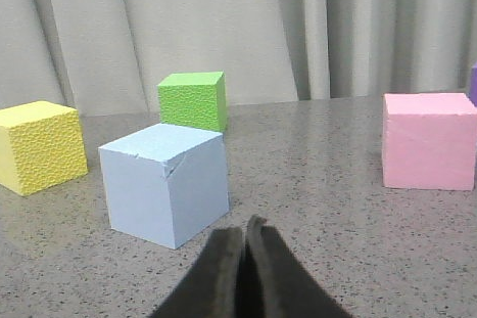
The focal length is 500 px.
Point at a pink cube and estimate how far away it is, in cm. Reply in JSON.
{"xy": [429, 128], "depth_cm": 36.2}
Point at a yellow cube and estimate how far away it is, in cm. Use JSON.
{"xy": [32, 140], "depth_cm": 40.7}
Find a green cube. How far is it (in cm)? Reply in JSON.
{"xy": [191, 97], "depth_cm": 50.4}
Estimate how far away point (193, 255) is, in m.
0.311
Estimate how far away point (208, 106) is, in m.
0.506
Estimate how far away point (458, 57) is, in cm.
66.6
